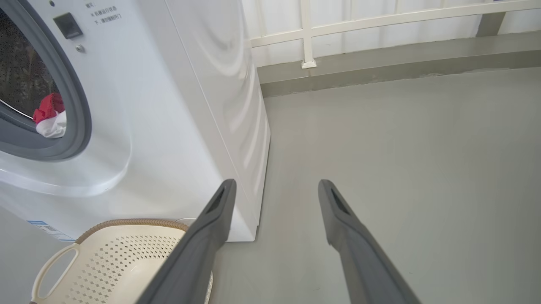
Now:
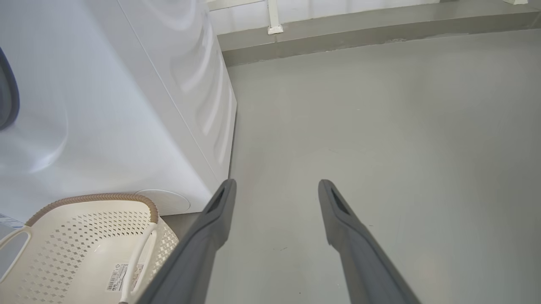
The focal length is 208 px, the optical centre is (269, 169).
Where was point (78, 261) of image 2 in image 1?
[115, 280]
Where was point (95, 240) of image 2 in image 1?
[132, 260]
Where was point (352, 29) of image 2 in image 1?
[386, 64]
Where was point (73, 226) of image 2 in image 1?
[115, 246]
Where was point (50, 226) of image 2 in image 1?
[96, 245]
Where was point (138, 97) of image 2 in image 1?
[197, 139]
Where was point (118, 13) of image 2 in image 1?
[188, 68]
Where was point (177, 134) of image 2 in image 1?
[224, 170]
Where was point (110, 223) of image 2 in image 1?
[149, 246]
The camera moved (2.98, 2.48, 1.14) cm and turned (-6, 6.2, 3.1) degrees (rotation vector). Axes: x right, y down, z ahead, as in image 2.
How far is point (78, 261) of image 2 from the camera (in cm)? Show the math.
Same point in image 1: (115, 280)
Lens distortion: too large to triangulate
Estimated depth ≈ 45.5 cm
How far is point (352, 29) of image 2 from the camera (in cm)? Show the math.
Same point in image 1: (386, 64)
Lens distortion: small
Without the rotation = (386, 64) rotated by (6, -6.2, -3.1) degrees = (358, 36)
Disparity in y = 36 - 29 = 7 px, too small to triangulate
Estimated depth ≈ 90.5 cm
